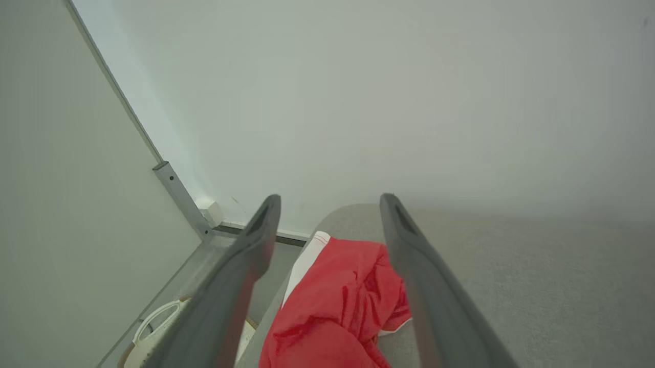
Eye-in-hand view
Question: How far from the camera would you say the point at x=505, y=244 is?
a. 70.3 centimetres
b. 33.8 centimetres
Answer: b. 33.8 centimetres

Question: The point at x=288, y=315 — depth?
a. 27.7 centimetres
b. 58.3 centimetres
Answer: a. 27.7 centimetres

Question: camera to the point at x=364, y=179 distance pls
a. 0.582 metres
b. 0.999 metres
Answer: a. 0.582 metres

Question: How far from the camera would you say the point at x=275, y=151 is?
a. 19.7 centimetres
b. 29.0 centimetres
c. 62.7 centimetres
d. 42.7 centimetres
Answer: c. 62.7 centimetres

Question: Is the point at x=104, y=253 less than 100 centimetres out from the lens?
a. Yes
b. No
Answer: a. Yes

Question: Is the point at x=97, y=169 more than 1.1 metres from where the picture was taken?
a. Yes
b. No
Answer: b. No

